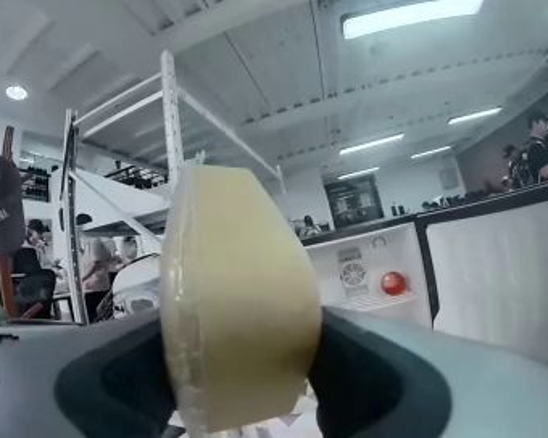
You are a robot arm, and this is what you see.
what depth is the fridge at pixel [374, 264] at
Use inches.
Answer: about 35.4 in
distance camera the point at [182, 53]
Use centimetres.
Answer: about 169.0 cm
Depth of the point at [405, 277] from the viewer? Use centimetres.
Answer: about 81.8 cm
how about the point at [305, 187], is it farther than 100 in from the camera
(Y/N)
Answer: Y
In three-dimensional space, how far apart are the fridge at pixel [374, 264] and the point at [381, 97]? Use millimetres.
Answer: about 2904 mm
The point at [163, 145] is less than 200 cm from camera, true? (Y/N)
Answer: Y
